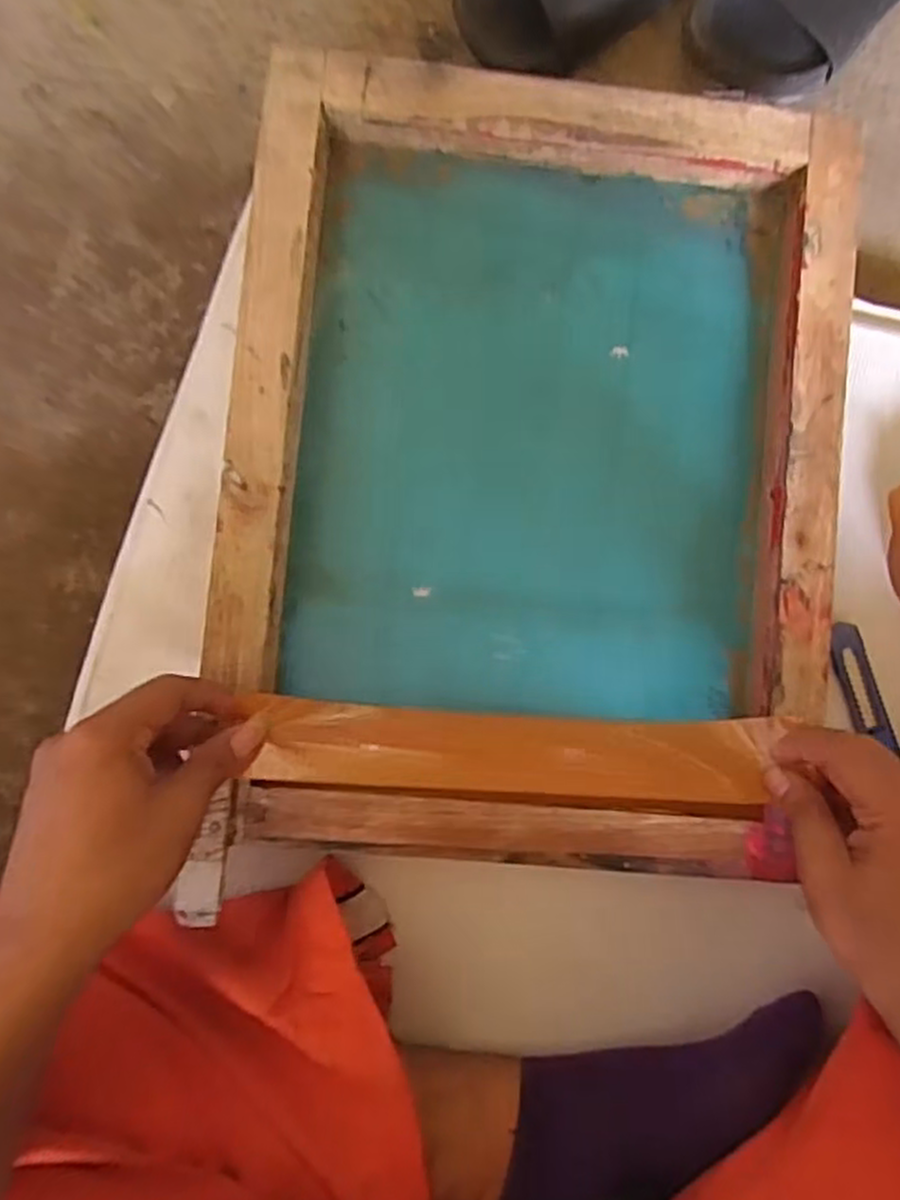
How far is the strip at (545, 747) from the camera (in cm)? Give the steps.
Edge pixels: (262, 747), (765, 769)
Physical span ≈ 29.6 cm
Span in the image = √((765 - 262)² + (769 - 747)²) = 503 px
Focal length ≈ 750 px
Depth = focal length × physical span / span in the image = 750 × 29.6 / 503 = 44.1 cm
